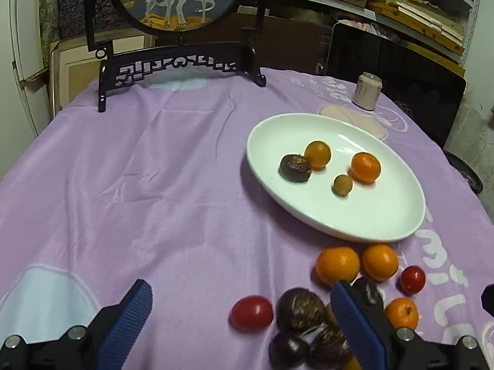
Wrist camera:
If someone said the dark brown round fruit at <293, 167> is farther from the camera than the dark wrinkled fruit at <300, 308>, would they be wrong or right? right
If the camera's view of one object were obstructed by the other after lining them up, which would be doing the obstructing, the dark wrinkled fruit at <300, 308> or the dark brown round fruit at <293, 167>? the dark wrinkled fruit
